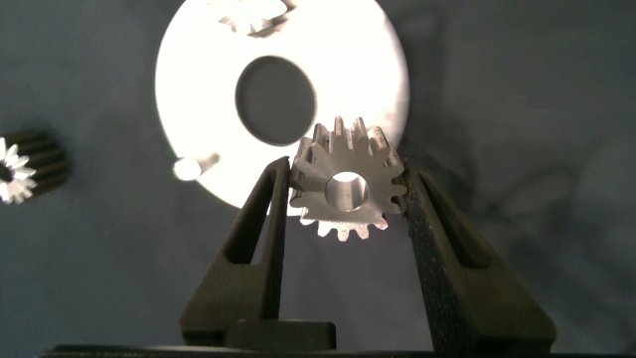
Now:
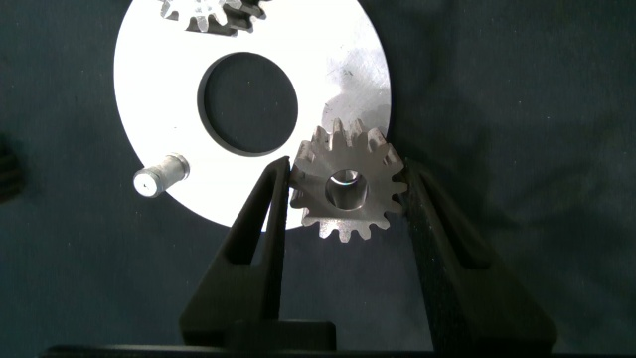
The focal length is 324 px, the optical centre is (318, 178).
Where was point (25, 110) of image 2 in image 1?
[75, 108]
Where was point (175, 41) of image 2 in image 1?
[215, 45]
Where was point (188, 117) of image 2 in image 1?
[222, 113]
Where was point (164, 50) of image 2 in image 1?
[204, 53]
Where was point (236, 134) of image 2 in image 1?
[265, 127]
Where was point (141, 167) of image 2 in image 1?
[176, 159]
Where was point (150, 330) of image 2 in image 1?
[176, 315]
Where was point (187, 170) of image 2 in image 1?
[217, 160]
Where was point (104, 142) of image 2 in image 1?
[144, 136]
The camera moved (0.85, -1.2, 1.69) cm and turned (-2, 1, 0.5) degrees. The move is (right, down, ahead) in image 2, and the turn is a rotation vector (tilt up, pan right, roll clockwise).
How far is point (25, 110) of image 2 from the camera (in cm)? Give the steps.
Same point in image 1: (75, 108)
Lens distortion: small
Without the rotation = (75, 108) rotated by (2, -1, -0.5) degrees = (63, 97)
Disparity in x = 63 - 25 = 38 px
Pixels from centre = 63 - 318 = -255 px
Depth = (focal length * move right - pixels from centre * move ahead) / disparity = (324 * 0.85 - (-255) * 1.69) / 38 = (275.4 - (-430.95)) / 38 = 706.35 / 38 = 18.6 cm
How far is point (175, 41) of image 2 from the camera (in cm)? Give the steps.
Same point in image 1: (215, 45)
Lens distortion: small
Without the rotation = (215, 45) rotated by (2, -1, -0.5) degrees = (206, 32)
Disparity in x = 206 - 175 = 31 px
Pixels from centre = 206 - 318 = -112 px
Depth = (focal length * move right - pixels from centre * move ahead) / disparity = (324 * 0.85 - (-112) * 1.69) / 31 = (275.4 - (-189.28)) / 31 = 464.68 / 31 = 15.0 cm
